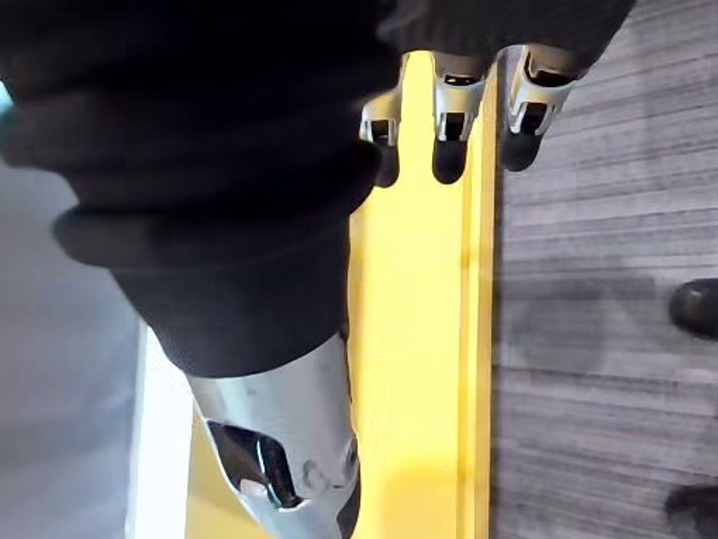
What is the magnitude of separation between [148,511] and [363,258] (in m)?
0.705

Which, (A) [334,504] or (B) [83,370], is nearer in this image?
(A) [334,504]

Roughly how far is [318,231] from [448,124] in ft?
0.431

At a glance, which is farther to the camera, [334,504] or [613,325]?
[613,325]

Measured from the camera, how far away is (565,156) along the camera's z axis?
1.951 feet

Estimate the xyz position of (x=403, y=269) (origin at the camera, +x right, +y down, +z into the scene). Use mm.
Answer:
(53, 0, 501)

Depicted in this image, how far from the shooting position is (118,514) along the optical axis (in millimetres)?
868

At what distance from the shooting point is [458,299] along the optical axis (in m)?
0.462

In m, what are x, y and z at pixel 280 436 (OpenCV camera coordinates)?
(-0.011, 0.024, 0.061)

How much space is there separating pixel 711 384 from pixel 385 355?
382mm

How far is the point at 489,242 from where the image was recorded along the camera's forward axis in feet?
1.596

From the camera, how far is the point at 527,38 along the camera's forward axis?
0.079 metres

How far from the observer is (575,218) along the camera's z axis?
57.8 cm

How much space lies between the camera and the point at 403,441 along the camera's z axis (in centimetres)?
47.8

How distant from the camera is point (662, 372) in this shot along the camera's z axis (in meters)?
0.502

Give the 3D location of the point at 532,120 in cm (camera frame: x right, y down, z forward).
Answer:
(6.5, -5.5, 15.6)

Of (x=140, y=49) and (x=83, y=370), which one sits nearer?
(x=140, y=49)

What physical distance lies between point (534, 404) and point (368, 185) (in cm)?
60.7

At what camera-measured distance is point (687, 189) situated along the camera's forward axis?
0.508 meters

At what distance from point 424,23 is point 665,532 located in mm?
650

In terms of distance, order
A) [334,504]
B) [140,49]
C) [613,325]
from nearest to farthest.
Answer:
[140,49], [334,504], [613,325]

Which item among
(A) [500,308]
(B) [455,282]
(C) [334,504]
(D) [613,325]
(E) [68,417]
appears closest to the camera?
(C) [334,504]

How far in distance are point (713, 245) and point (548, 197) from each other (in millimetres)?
203
